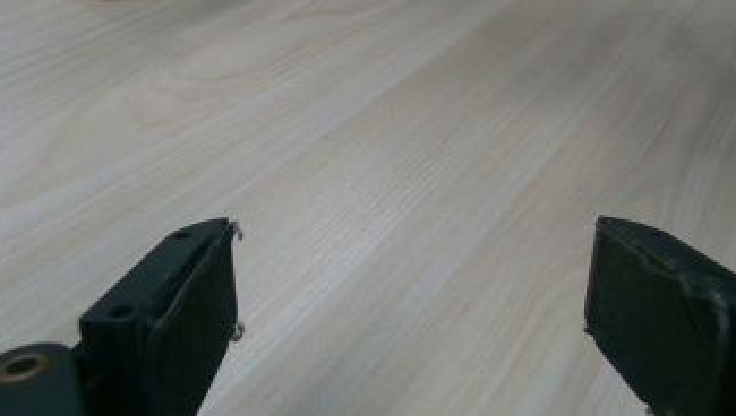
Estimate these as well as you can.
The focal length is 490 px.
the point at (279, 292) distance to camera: 16.8 cm
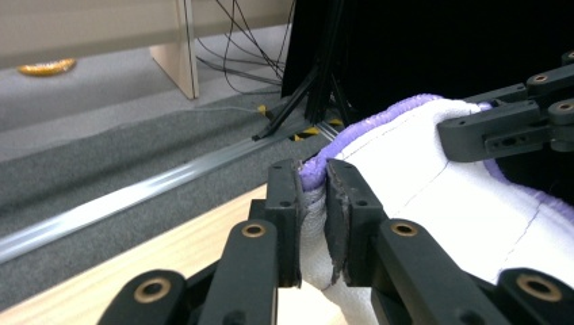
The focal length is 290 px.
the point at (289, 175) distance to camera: 9.4 cm
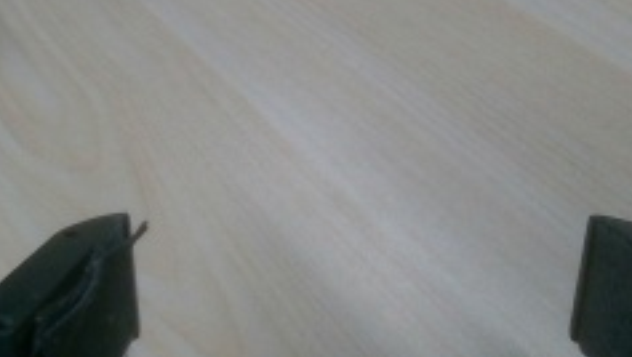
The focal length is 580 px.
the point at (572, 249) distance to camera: 13.5 cm
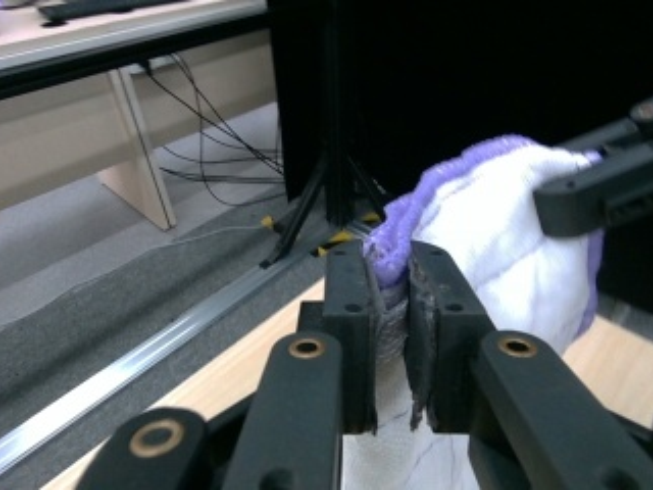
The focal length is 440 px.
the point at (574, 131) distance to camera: 98.0 cm
